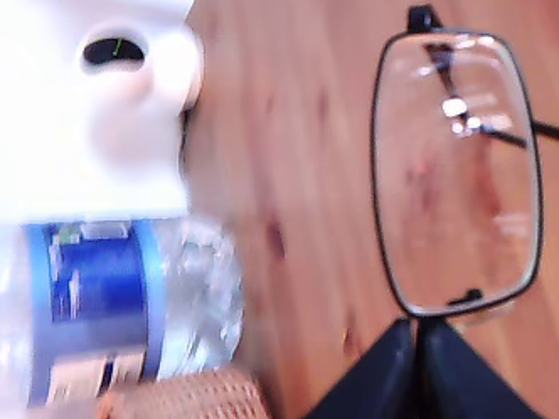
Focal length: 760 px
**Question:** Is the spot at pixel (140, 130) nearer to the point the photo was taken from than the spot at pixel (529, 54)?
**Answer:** nope

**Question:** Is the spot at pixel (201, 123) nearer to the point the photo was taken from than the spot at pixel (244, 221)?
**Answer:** nope

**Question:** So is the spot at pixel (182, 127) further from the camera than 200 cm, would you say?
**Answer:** nope

